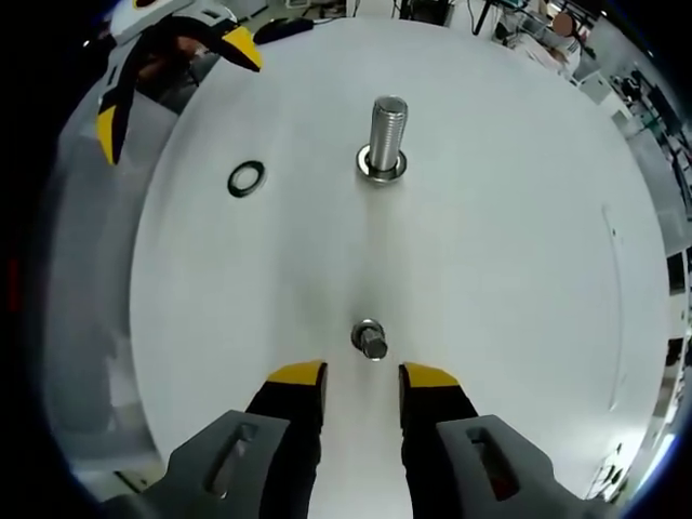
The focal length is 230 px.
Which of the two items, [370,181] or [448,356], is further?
[370,181]

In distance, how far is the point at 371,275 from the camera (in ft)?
0.477

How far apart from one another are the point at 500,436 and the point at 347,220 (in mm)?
145

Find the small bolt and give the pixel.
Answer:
(368,338)

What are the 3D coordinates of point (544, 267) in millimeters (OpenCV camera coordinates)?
(161, 2, 145)

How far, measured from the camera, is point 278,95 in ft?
0.607

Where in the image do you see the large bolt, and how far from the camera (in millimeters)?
(386, 135), 114 millimeters

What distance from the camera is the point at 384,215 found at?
154 millimetres

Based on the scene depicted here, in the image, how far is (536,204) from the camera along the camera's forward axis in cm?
15.7

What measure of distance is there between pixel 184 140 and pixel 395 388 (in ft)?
1.038

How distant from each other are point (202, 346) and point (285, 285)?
8.3 centimetres

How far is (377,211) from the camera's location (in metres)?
0.154

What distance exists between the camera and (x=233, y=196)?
0.522ft

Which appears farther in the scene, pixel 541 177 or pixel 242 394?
pixel 541 177

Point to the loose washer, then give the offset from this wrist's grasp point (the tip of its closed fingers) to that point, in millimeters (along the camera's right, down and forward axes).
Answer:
(247, 177), offset (-91, -132, 37)

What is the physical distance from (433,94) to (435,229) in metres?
0.162

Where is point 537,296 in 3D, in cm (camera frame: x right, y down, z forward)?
(14.9, 2.6, 14.0)

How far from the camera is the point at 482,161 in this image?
16.5 centimetres

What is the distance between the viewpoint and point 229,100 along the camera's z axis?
0.621 ft

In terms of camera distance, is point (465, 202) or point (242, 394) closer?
point (242, 394)
